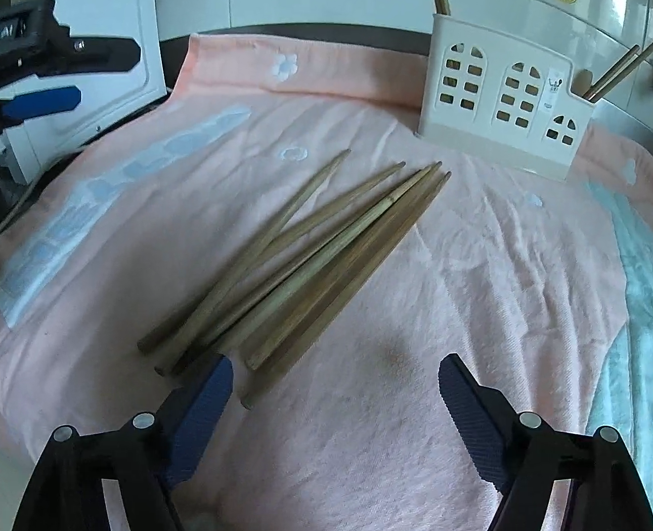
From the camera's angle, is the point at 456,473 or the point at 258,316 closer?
the point at 456,473

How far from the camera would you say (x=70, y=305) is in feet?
0.480

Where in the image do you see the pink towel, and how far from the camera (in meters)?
[385,438], 0.109 meters

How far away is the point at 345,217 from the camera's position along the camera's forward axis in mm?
203

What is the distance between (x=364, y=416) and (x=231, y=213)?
155 millimetres

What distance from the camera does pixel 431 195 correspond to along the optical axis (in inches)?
8.97

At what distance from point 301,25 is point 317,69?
87mm

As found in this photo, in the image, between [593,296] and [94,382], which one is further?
[593,296]

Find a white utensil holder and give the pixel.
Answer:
(501,99)

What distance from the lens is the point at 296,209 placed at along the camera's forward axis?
208 millimetres

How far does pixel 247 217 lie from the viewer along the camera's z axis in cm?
20.2

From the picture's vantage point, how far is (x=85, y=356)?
12.6cm

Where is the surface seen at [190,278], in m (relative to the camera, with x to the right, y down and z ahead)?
(-0.077, 0.007, 0.165)

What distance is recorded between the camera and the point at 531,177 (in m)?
0.273

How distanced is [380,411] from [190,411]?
7.7 centimetres

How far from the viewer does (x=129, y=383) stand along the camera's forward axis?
0.391 feet

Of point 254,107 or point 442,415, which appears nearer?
point 442,415

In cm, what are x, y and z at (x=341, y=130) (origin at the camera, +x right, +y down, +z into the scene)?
(1.6, -14.3, 30.9)

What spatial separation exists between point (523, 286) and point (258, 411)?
0.164 meters
